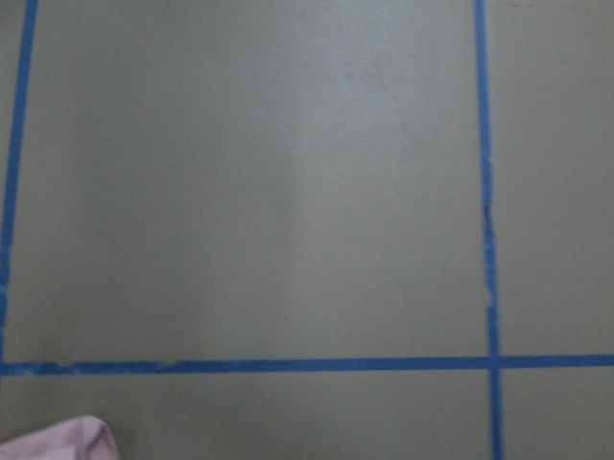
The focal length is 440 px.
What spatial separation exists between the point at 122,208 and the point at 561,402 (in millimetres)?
412

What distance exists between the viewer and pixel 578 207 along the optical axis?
0.418 metres

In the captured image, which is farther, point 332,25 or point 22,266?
point 332,25

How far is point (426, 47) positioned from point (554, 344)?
299mm

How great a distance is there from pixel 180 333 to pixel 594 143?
16.68 inches

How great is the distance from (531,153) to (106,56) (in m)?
0.399

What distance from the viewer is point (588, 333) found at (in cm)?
39.0

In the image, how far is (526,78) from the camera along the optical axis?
424 millimetres

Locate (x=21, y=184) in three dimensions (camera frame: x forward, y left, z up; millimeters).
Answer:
(375, 243, 37)

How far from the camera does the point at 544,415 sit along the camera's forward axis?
14.73 inches

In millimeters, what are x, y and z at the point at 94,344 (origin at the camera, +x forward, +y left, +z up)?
(365, 176, -96)

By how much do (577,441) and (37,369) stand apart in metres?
0.451

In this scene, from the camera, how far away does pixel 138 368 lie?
1.192ft

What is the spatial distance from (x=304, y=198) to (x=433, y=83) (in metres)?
0.171

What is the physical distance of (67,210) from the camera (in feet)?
1.238

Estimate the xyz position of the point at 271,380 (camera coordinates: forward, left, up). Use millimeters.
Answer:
(373, 30, -128)

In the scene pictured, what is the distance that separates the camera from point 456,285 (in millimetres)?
402

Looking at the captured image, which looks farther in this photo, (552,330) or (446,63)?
(446,63)

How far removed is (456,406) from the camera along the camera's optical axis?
1.274 feet

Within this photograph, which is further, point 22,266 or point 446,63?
point 446,63

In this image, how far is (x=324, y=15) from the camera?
1.384ft
